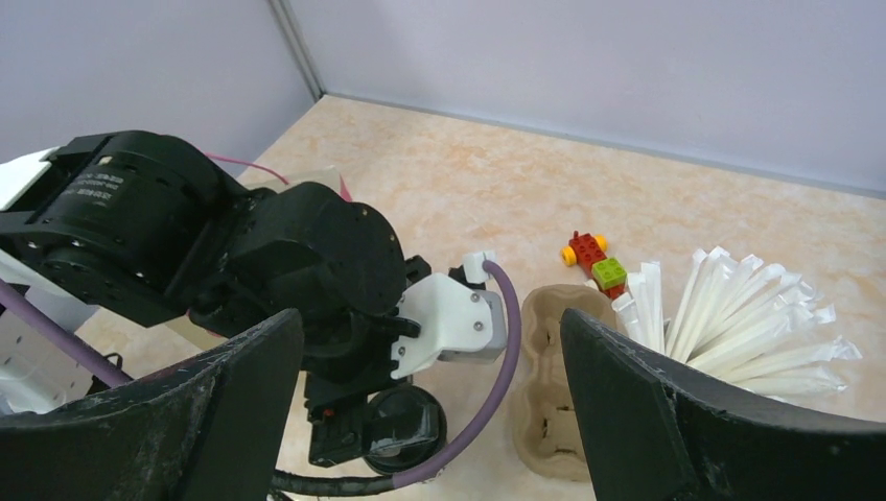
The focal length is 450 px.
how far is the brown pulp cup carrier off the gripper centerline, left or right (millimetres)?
115mm right.
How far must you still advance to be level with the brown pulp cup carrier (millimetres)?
110mm.
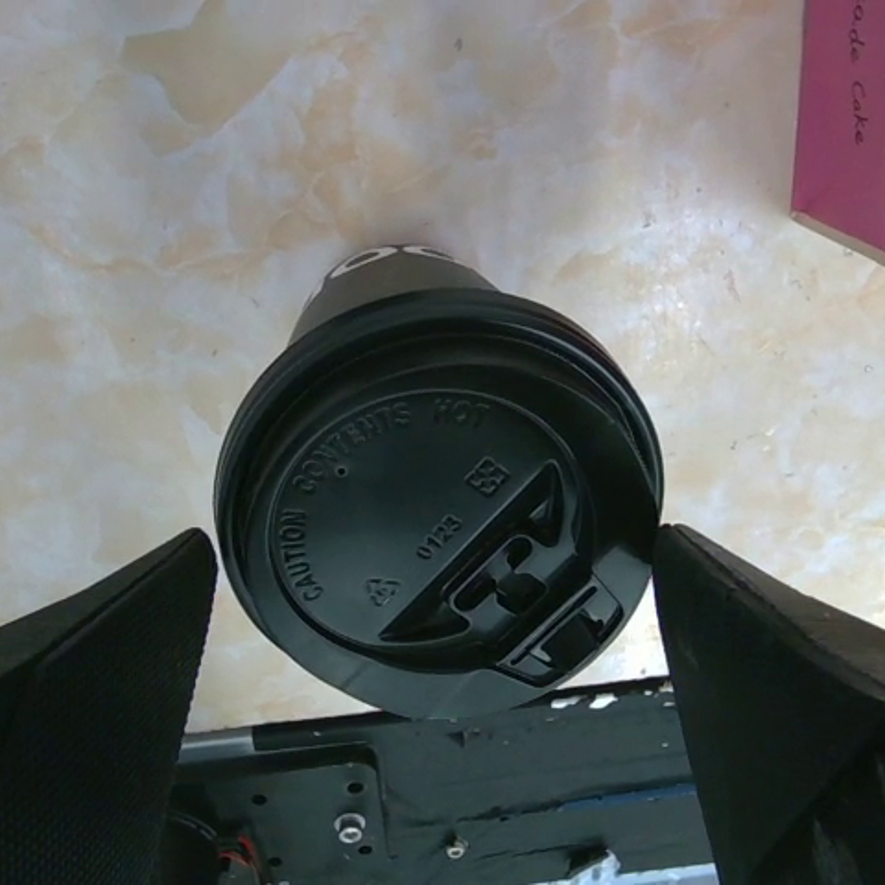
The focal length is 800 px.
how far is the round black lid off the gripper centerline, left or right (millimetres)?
1mm right.
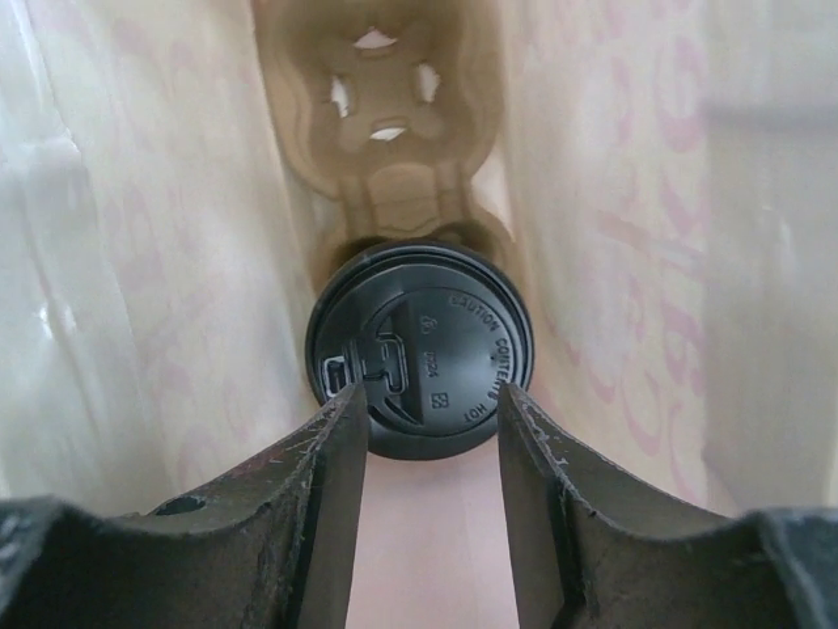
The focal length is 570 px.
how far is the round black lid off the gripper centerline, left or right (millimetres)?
5mm left.
